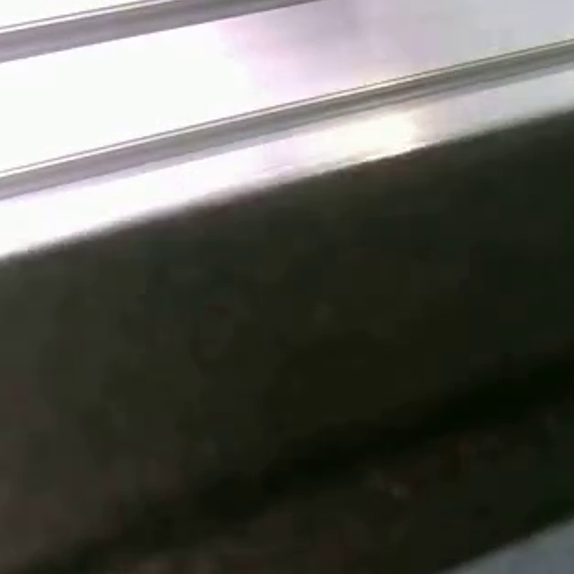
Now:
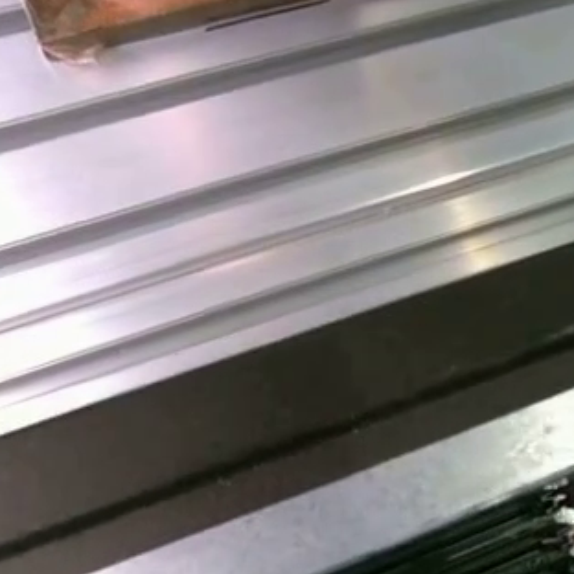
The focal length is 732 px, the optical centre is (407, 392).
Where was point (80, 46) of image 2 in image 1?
out of view
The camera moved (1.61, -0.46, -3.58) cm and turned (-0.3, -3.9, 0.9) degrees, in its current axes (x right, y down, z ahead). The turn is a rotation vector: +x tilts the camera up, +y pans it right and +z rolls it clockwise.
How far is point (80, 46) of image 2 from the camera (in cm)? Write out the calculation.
In image 1: out of view, so can't triangulate
Depth by eye: about 23.4 cm
